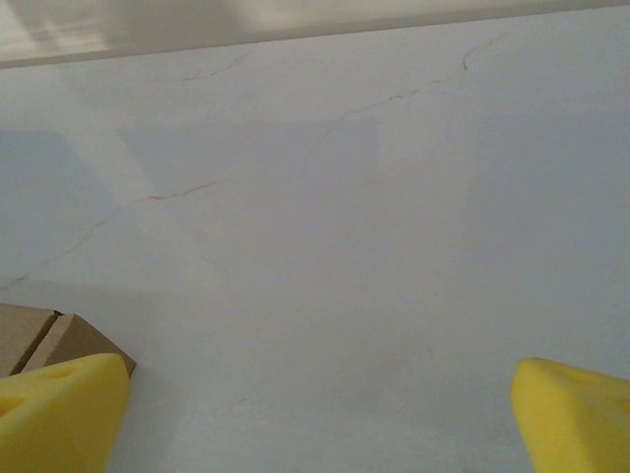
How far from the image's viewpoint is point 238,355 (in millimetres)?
182

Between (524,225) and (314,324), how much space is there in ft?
0.387

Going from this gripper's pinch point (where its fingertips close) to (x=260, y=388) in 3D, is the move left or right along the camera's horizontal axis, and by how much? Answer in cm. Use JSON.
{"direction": "left", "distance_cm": 2.5}

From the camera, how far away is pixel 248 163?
0.275 meters

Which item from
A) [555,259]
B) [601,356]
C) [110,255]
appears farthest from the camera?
[110,255]

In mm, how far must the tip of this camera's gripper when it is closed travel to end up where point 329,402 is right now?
75

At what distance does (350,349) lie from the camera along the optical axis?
0.173 meters

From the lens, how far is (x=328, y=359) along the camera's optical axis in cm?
17.2

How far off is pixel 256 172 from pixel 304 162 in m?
0.034

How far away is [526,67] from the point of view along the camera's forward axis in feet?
0.929

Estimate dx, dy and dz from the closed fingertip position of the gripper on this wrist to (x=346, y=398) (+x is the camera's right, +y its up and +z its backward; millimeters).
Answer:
(12, -33, -66)

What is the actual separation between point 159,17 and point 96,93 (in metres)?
0.122

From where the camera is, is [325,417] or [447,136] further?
[447,136]

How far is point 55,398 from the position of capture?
0.231ft

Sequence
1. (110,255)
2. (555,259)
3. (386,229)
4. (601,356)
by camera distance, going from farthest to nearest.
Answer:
(110,255) → (386,229) → (555,259) → (601,356)

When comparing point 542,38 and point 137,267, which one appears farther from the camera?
point 542,38

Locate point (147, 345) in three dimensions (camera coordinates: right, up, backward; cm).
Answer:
(-8.4, -5.5, -19.5)

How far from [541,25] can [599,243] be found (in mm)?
229

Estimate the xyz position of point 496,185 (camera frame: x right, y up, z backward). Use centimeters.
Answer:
(10.3, 2.9, -21.6)

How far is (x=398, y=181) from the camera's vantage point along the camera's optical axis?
0.234 meters

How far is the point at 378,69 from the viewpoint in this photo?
32.2 cm

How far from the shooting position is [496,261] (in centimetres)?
18.6

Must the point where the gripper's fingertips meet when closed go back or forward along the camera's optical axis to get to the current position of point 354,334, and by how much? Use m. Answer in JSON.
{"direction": "forward", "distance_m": 0.083}

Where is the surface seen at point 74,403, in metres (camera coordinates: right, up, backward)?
(-0.047, -0.033, -0.075)

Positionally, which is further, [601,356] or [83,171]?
[83,171]

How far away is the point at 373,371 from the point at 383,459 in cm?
3.4

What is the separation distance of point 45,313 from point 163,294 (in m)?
0.064
